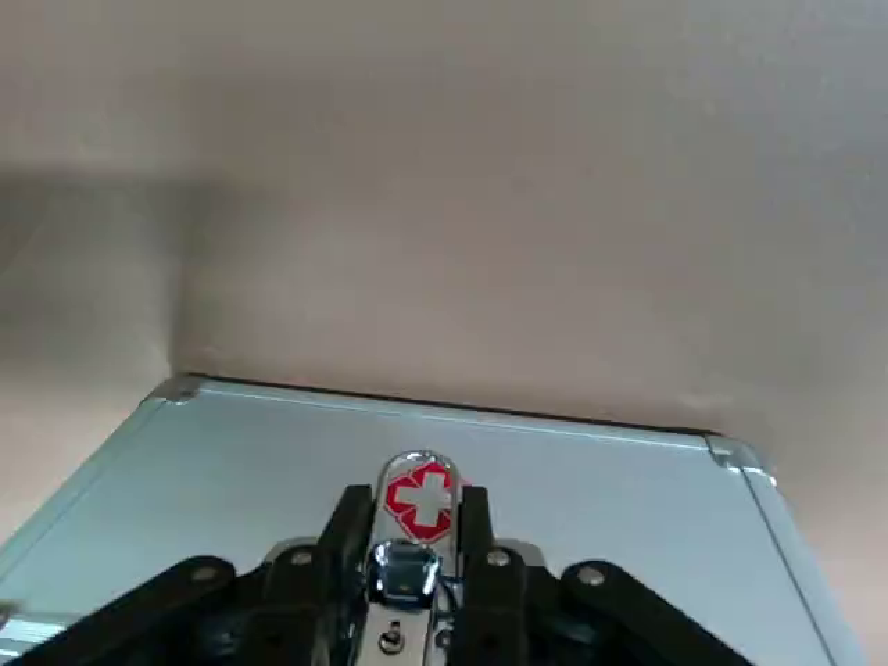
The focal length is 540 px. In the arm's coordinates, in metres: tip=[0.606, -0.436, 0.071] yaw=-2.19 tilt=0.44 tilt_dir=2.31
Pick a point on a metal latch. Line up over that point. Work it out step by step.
Metal latch: at (422, 501)
Where the gripper would land: (417, 515)
Gap right in the picture ≈ 0.000 m
Gap up in the picture ≈ -0.003 m
Picture right, in the arm's axes = (cos(yaw), sin(yaw)) = (cos(-2.19), sin(-2.19)) = (-0.580, -0.814)
Picture up, in the arm's axes = (-sin(yaw), cos(yaw)) = (0.814, -0.580)
Move = gap right × picture right + gap up × picture up = 0.000 × (-0.580, -0.814) + (-0.003) × (0.814, -0.580) = (-0.002, 0.002) m
New position = tip + move = (0.606, -0.436) + (-0.002, 0.002) = (0.604, -0.434) m
Length of the move = √((-0.002)² + 0.002²) = 0.003 m
Lined up before moving (within 0.02 m)? 0.003 < 0.02, so yes
